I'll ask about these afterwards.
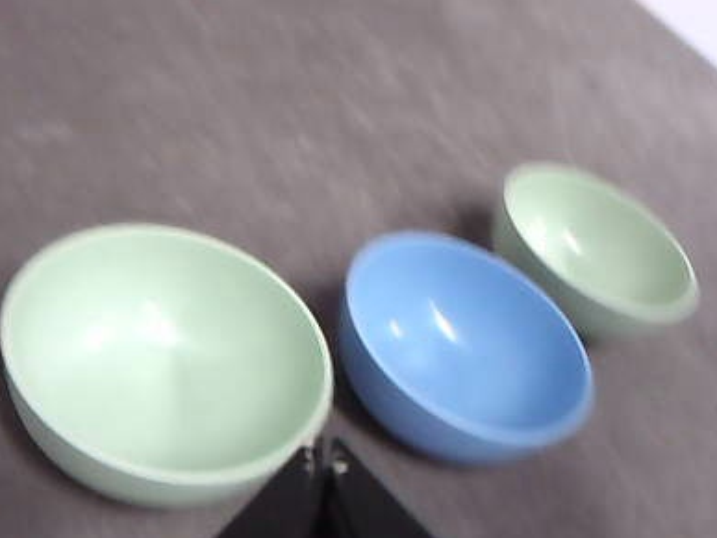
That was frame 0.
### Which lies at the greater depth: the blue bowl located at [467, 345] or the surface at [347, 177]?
surface at [347, 177]

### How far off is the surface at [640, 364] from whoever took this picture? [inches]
22.3

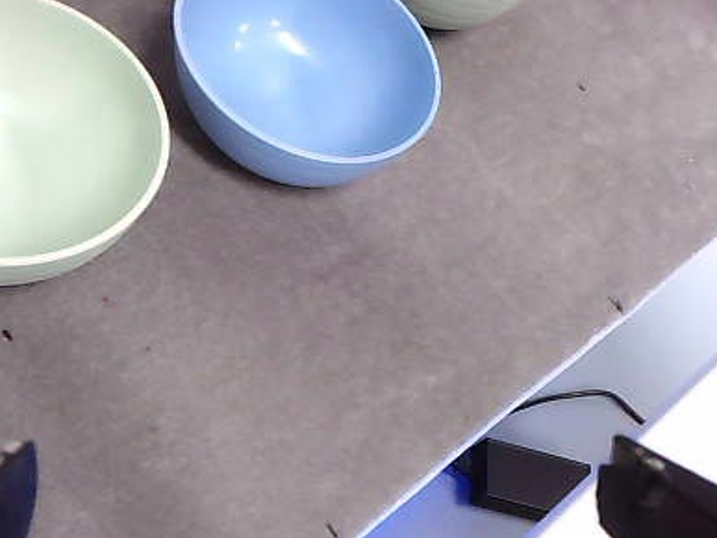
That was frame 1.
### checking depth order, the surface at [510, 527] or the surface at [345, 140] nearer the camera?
surface at [510, 527]

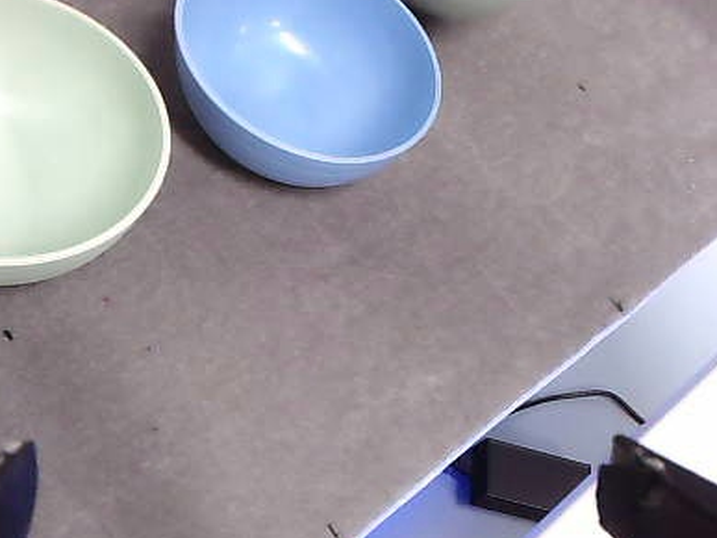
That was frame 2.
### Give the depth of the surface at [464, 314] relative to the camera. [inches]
17.3

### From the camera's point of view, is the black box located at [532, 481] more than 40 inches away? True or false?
True.

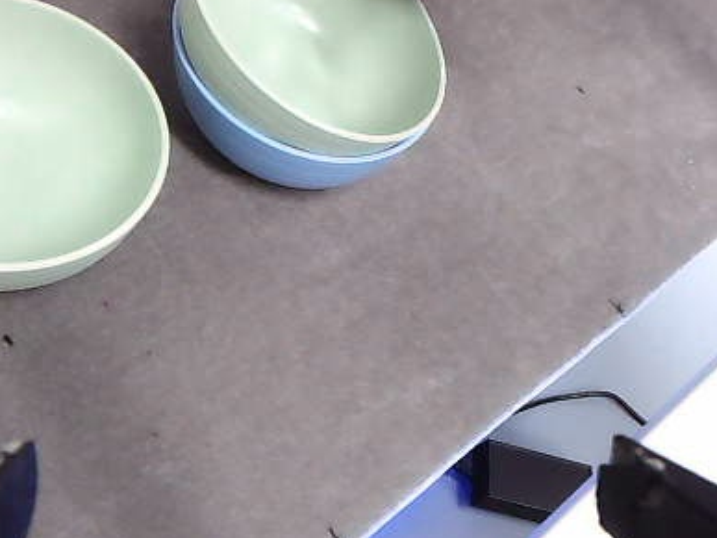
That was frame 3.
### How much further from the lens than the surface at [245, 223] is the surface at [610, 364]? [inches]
43.7

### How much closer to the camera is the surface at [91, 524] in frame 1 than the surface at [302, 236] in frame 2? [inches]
4.2

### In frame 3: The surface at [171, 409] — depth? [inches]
14.0

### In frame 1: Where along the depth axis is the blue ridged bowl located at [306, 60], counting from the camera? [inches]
18.7

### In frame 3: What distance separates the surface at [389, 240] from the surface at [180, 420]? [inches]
6.0

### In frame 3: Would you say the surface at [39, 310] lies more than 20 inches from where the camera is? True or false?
False.

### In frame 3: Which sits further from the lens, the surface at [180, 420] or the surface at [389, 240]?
surface at [389, 240]

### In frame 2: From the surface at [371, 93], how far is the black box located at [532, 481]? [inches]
39.1

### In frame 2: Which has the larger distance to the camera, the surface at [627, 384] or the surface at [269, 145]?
surface at [627, 384]

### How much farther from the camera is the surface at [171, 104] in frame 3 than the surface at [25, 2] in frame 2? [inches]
2.8

